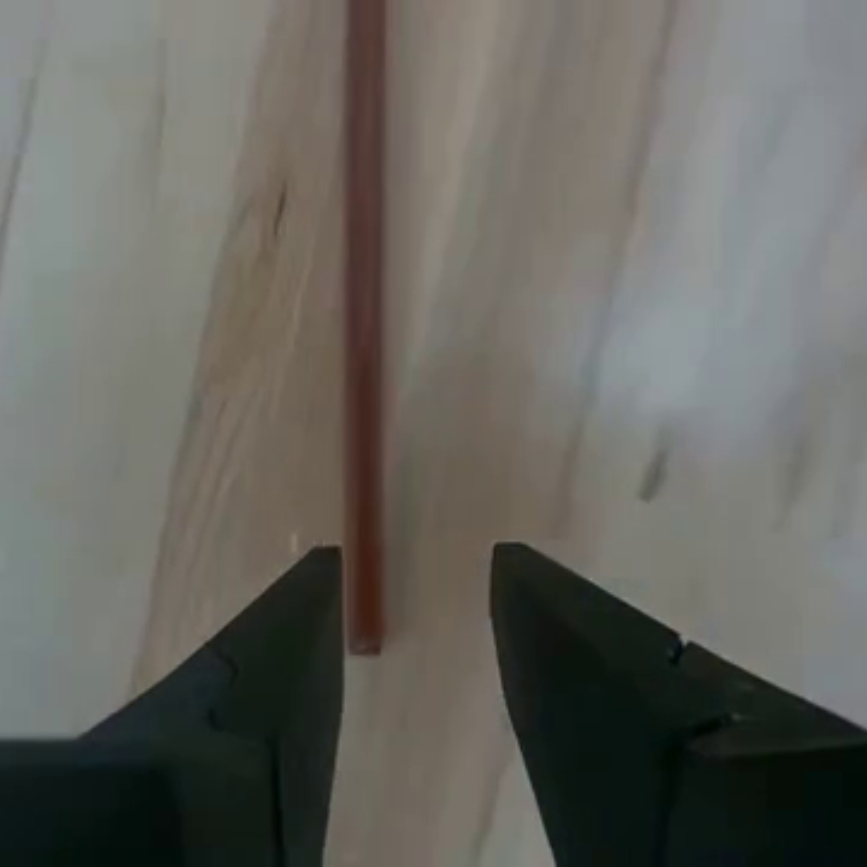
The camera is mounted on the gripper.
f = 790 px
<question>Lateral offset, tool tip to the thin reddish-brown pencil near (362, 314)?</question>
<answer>Left 0.7cm.</answer>
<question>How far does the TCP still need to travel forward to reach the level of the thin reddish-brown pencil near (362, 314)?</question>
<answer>5.9cm.</answer>
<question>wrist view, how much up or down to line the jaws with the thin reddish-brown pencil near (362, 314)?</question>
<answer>Up 2.4cm.</answer>
